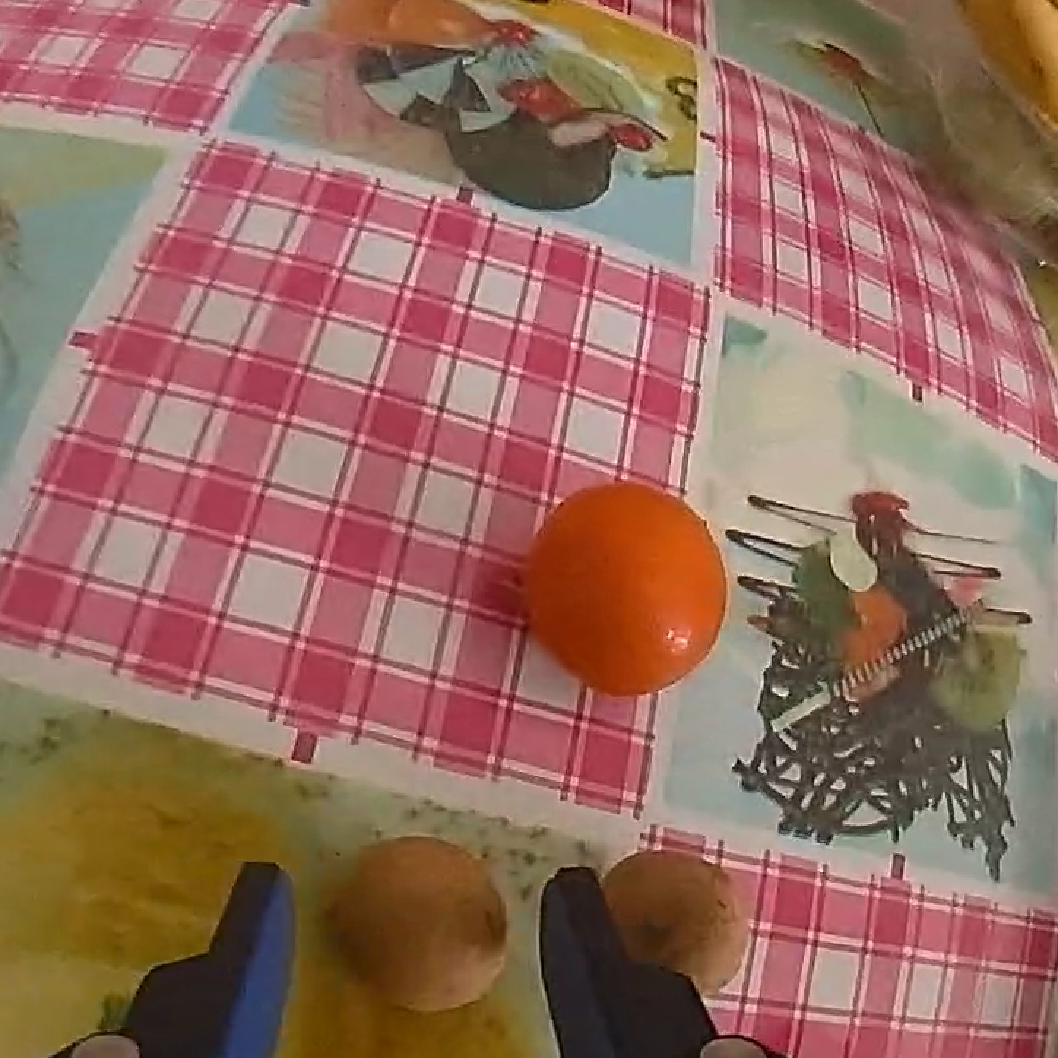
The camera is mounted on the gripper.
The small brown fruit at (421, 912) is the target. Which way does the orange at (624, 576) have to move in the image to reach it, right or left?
left

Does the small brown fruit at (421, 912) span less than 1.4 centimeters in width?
nope

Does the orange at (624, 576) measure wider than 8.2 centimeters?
nope

